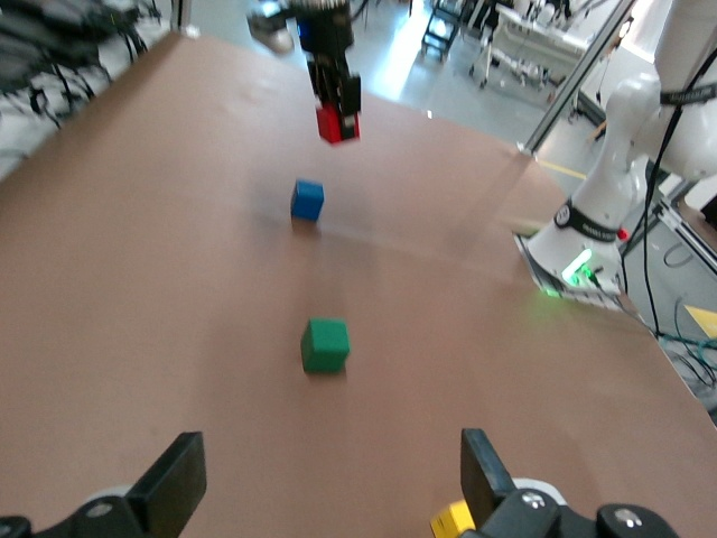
To drag the green cube located at (x=325, y=345) across to the yellow cube located at (x=452, y=520), does it go up or down in the image? Down
The red block located at (x=335, y=120) is fixed in place; which horizontal direction should the yellow cube located at (x=452, y=520) be shifted to reach it? Left
In terms of distance from the camera, is the yellow cube located at (x=452, y=520) closer or farther than the red block located at (x=335, y=120)? Closer
Direction check: does moving the blue cube located at (x=308, y=201) to the yellow cube located at (x=452, y=520) mean going left or right in the image? Right
Which way along the image's horizontal axis does the yellow cube located at (x=452, y=520) need to go to meet the green cube located at (x=325, y=345)? Reply with left or right. Left
